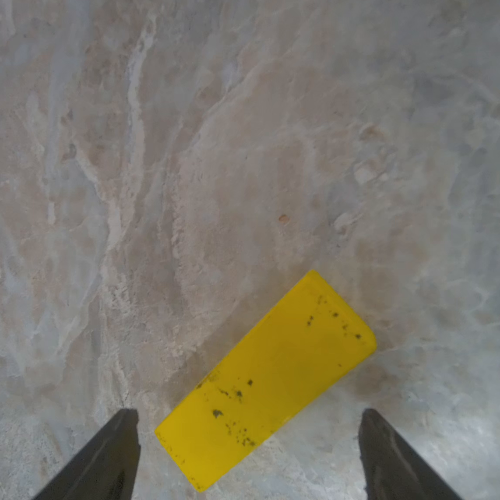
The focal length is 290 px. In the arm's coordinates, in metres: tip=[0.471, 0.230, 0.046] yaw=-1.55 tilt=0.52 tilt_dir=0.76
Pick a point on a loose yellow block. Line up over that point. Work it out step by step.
Loose yellow block: at (265, 378)
Going straight down, the gripper lands at: (258, 402)
Offset right in the image ≈ 0.002 m
Offset up in the image ≈ 0.008 m
Image right, in the arm's axes = (cos(yaw), sin(yaw)) = (cos(-1.55), sin(-1.55)) = (0.021, -1.000)
Image up, in the arm's axes = (-sin(yaw), cos(yaw)) = (1.000, 0.021)
Move = offset right × image right + offset up × image up = 0.002 × (0.021, -1.000) + 0.008 × (1.000, 0.021) = (0.008, -0.002) m
Target = tip + move = (0.471, 0.230) + (0.008, -0.002) = (0.479, 0.228) m
Distance to move = √(0.008² + (-0.002)²) = 0.008 m
Lined up before the move (within 0.02 m)? 0.008 < 0.02, so yes
